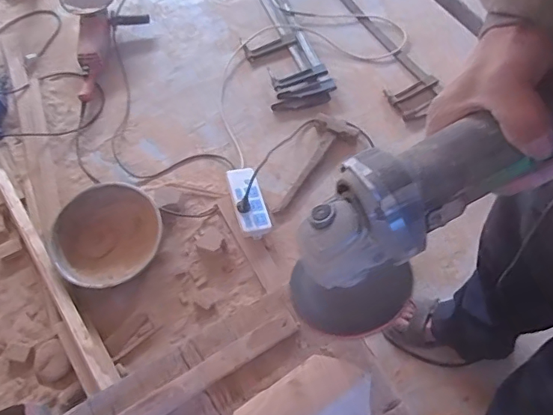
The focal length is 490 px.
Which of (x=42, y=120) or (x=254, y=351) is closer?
(x=254, y=351)

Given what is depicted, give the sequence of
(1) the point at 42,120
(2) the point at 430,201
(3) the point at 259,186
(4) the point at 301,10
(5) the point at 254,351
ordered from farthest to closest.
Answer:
(4) the point at 301,10
(1) the point at 42,120
(3) the point at 259,186
(5) the point at 254,351
(2) the point at 430,201

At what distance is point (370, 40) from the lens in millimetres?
1559

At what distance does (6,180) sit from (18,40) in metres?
0.58

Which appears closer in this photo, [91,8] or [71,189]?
[71,189]

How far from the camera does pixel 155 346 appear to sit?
1136 mm

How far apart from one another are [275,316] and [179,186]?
0.93 metres

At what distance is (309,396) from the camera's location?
13.15 inches

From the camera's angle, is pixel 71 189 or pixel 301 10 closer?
pixel 71 189

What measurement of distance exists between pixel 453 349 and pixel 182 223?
2.381 feet

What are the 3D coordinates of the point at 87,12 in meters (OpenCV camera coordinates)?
(-0.578, -0.596, 1.495)

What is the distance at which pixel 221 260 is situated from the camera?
4.020 ft

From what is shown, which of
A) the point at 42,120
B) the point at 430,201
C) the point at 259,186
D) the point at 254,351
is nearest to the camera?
the point at 430,201

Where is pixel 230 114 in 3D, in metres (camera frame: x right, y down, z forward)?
(-0.133, -0.270, 1.432)

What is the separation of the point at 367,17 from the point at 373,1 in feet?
0.27

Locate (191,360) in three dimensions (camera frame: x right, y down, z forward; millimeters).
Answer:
(-79, 142, 455)

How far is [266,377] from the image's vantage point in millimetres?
447

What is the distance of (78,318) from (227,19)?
1052 millimetres

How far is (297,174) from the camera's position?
4.355 feet

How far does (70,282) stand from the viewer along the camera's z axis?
116.4 cm

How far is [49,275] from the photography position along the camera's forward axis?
46.01 inches

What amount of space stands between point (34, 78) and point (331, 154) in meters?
0.95

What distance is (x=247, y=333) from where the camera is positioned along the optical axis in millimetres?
462
